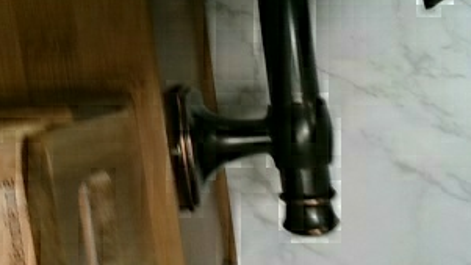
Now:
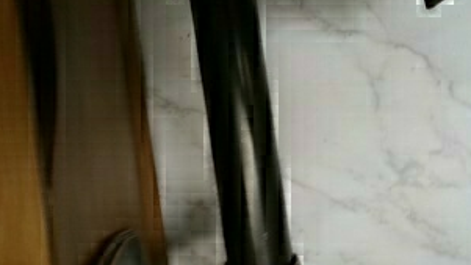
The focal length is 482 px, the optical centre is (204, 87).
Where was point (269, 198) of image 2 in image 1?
[304, 51]
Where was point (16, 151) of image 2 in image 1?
out of view
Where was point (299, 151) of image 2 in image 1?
[330, 46]
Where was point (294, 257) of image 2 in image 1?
[320, 102]
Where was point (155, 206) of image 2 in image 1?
[210, 87]
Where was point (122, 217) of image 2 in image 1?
[189, 79]
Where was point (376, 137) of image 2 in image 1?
[395, 34]
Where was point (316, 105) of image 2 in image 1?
[346, 8]
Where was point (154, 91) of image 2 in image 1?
out of view
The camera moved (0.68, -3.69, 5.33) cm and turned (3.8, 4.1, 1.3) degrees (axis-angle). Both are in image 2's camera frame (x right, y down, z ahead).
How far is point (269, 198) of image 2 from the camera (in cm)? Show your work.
In image 1: (304, 51)
Lens distortion: small
With the camera's turn undone = (304, 51) rotated by (-3.8, -4.1, -1.3) degrees = (268, 81)
Disparity in y = 81 - 198 = -117 px
Pixels from centre = 81 - 87 = -6 px
Depth = (focal length * move down - pixels from centre * move ahead) / disparity = (482 * (-3.69) - (-6) * 5.33) / (-117) = (-1778.58 - (-31.98)) / (-117) = -1746.6 / (-117) = 14.9 cm
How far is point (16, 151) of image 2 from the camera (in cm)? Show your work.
In image 1: out of view, so can't triangulate
Depth ≈ 11.0 cm
